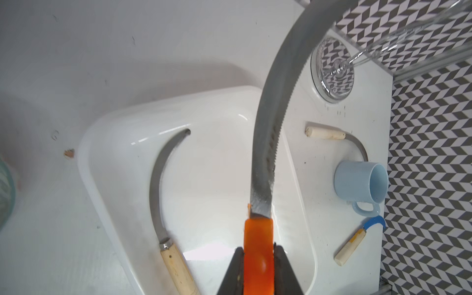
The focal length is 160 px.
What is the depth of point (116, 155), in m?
0.226
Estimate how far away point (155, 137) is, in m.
0.248
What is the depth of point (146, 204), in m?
0.243
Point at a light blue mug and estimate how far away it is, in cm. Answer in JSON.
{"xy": [361, 178], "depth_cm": 38.7}
